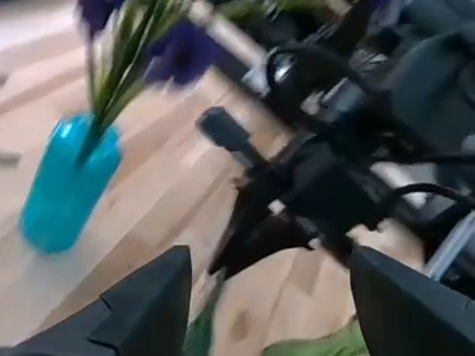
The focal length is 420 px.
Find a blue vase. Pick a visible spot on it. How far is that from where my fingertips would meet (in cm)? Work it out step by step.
Where the fingertips would meet: pixel (276, 268), depth ≈ 11.0 cm
Blue vase: pixel (69, 186), depth ≈ 31.1 cm
Ahead = object depth - fingertip depth = 31.1 - 11.0 = 20.1 cm
Right of the fingertips ≈ -13.7 cm
Down from the fingertips ≈ -2.6 cm
Distance = √(ahead² + right² + down²) = √(20.1² + (-13.7)² + (-2.6)²) = 24.5 cm
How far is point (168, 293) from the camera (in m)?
0.079
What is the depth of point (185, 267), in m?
0.093
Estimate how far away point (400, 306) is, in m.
0.079
